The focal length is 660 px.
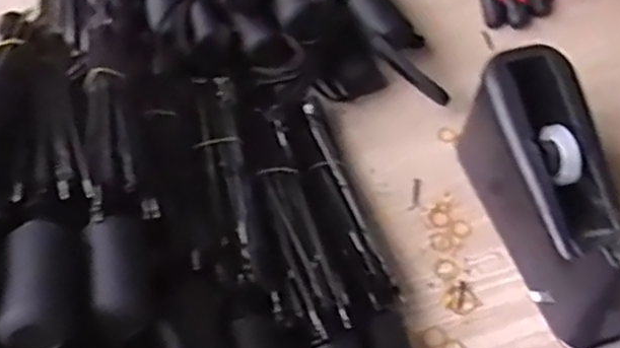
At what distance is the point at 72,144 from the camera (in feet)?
1.251

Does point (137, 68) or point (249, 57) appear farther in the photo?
point (249, 57)

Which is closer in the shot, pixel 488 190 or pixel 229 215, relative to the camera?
pixel 229 215

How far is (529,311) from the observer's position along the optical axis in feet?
1.568

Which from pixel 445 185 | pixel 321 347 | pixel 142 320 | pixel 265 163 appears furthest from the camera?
pixel 445 185

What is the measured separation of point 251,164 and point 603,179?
244mm

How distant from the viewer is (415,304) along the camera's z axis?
19.34 inches

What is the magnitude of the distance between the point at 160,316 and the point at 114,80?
0.177 meters

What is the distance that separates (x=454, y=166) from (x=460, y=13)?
7.15 inches

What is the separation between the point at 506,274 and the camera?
0.498 m

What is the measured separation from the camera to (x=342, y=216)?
49.7 centimetres

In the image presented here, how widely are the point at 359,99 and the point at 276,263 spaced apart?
0.226m

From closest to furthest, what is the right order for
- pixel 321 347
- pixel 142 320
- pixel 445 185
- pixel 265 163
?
pixel 142 320 → pixel 321 347 → pixel 265 163 → pixel 445 185

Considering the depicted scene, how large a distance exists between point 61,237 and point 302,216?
173mm

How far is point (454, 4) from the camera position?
2.139 ft

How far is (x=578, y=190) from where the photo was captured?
0.449 metres

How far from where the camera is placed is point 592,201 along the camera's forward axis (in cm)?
44.4

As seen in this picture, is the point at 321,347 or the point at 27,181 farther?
the point at 321,347

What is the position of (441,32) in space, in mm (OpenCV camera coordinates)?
(127, -136, 635)

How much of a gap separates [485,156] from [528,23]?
0.178 meters

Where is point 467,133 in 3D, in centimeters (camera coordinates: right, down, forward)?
(13.2, -3.4, 55.1)

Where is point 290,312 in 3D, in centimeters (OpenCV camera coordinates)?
(-1.2, 8.5, 40.8)

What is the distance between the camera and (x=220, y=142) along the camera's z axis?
0.476 m
